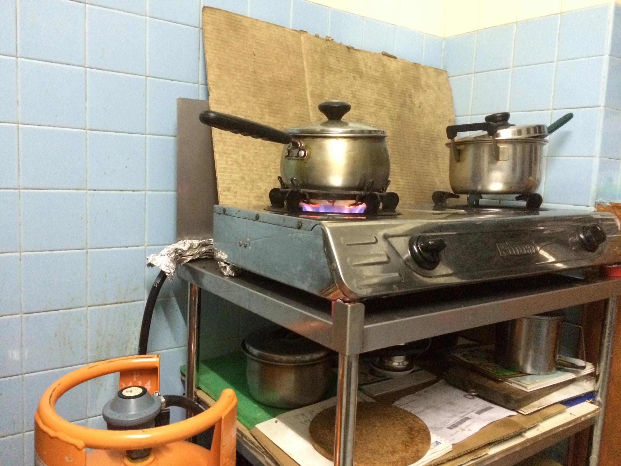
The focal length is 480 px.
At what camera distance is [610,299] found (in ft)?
3.71

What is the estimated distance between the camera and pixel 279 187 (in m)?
1.21

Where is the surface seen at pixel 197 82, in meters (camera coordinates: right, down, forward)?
(-0.27, -0.37, 1.17)

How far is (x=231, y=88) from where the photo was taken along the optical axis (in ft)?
3.76

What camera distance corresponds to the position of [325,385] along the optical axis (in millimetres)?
1036

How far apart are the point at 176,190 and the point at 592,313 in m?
1.09

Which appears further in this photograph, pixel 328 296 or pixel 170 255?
pixel 170 255

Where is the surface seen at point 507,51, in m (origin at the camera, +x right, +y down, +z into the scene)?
(0.60, -0.55, 1.45)

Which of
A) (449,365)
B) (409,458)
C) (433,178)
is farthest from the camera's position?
(433,178)

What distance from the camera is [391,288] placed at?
0.68 meters

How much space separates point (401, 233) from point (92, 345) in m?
0.76

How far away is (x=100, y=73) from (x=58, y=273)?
17.3 inches

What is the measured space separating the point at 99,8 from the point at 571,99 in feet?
3.89

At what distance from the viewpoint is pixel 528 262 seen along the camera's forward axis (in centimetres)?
86

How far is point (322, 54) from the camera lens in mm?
1328

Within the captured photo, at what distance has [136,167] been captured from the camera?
3.60 ft

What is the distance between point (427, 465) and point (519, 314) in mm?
309

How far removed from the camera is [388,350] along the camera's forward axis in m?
1.11

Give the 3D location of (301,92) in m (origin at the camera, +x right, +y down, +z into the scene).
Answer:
(-0.02, -0.37, 1.28)

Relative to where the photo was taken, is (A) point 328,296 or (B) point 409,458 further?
(B) point 409,458

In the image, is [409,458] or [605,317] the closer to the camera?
[409,458]

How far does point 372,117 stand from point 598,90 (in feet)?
1.92

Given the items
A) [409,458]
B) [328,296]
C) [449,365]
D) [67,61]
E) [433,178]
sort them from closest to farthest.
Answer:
[328,296] < [409,458] < [67,61] < [449,365] < [433,178]
